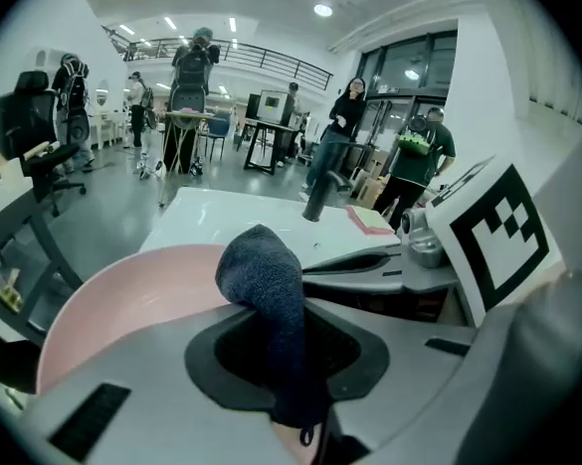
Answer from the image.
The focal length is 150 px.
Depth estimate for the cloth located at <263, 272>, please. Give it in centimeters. 9.6 cm
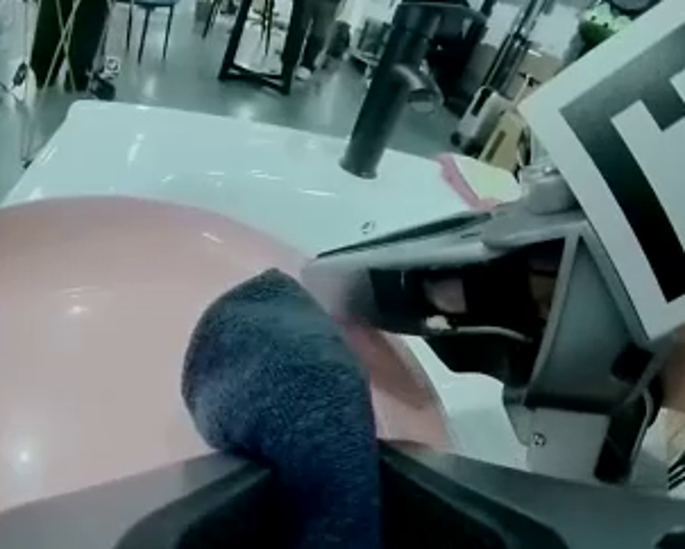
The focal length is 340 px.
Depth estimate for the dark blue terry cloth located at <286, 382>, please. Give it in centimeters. 9.5 cm
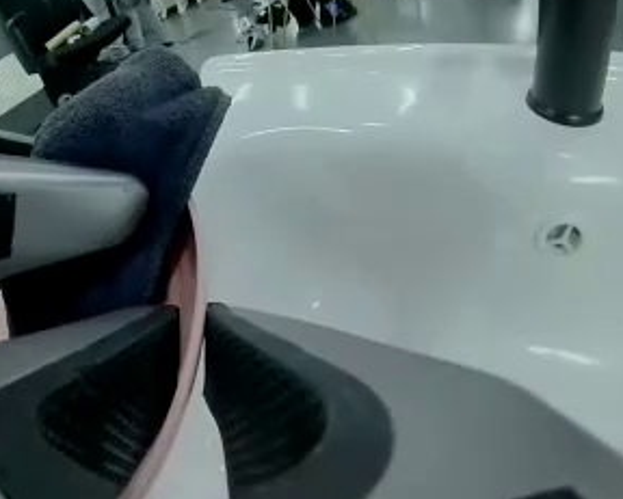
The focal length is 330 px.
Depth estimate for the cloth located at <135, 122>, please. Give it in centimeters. 9.8 cm
